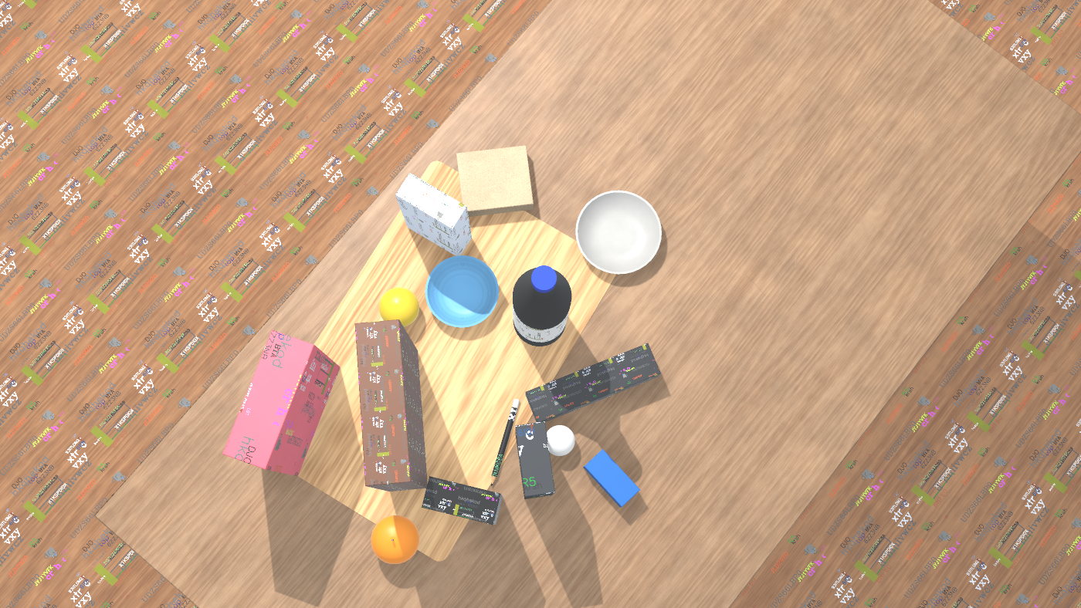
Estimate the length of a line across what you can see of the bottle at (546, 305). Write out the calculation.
Actual size ~ 7.2 cm
Opposite edges: (513, 305), (570, 305)
Size in pixels = 570 - 513 = 57 px
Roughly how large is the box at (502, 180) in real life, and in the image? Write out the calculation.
Actual size ~ 9.9 cm
Opposite edges: (460, 185), (529, 177)
Size in pixels = sqrt((529 - 460)**2 + (185 - 177)**2) = 69 px
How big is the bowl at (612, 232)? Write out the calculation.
Actual size ~ 12.4 cm
Opposite edges: (575, 232), (661, 232)
Size in pixels = 661 - 575 = 86 px
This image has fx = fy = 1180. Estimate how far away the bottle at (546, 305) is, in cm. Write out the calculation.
Depth = focal length * actual size / size in pixels = 1180 * 7.2 / 57 = 149.1 cm
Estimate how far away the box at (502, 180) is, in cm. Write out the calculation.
Depth = focal length * actual size / size in pixels = 1180 * 9.9 / 69 = 169.3 cm
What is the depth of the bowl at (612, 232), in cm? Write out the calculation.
Depth = focal length * actual size / size in pixels = 1180 * 12.4 / 86 = 170.1 cm
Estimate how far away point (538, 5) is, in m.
2.55
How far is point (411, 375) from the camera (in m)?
1.52
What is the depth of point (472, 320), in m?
1.67
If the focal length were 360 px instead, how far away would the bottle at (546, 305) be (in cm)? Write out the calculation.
Depth = focal length * actual size / size in pixels = 360 * 7.2 / 57 = 45.5 cm
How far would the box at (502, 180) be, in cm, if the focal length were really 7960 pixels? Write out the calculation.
Depth = focal length * actual size / size in pixels = 7960 * 9.9 / 69 = 1142.1 cm
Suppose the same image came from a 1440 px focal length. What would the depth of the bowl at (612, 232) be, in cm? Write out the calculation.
Depth = focal length * actual size / size in pixels = 1440 * 12.4 / 86 = 207.6 cm
